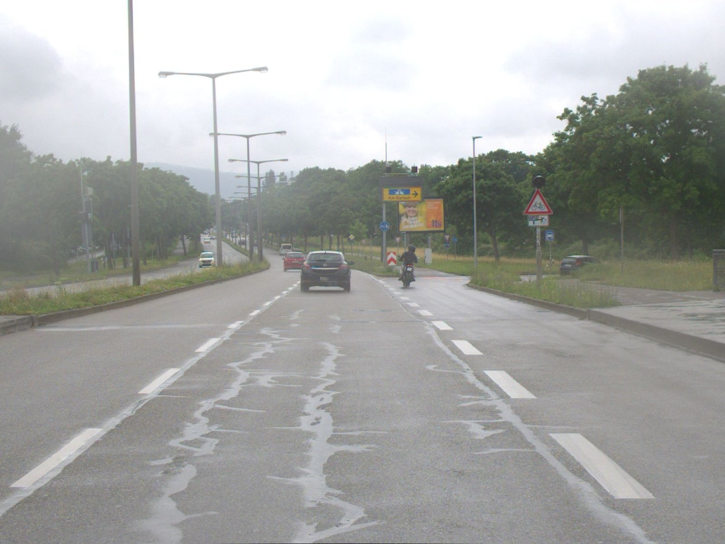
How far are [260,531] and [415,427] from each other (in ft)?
15.2

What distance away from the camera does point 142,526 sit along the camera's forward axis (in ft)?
27.2

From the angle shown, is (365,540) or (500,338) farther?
(500,338)

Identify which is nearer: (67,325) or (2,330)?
(2,330)

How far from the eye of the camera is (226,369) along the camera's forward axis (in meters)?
18.2

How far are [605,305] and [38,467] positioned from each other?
79.5ft

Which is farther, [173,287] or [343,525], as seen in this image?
[173,287]

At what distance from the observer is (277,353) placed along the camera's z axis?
68.4ft

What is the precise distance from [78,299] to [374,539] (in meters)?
24.3

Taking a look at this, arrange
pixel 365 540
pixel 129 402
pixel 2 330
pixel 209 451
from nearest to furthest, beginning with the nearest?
pixel 365 540 < pixel 209 451 < pixel 129 402 < pixel 2 330

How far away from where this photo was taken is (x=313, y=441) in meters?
11.9

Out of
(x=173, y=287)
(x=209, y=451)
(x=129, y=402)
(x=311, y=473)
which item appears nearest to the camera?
(x=311, y=473)

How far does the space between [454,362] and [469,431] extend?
6836 mm

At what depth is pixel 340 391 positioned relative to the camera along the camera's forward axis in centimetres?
1582

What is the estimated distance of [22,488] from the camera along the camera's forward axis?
9519mm

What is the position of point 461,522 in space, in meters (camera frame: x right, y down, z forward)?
(0.54, 1.35, 8.46)

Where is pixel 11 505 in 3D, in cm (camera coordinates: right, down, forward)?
(-202, 133, 890)

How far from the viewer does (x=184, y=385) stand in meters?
16.2

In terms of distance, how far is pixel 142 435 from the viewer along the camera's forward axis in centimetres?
1205

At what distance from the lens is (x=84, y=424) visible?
1259 cm

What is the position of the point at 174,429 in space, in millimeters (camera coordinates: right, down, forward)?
(-1516, 1260, 12527)

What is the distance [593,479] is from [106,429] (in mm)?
4172

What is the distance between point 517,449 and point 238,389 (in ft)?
15.1
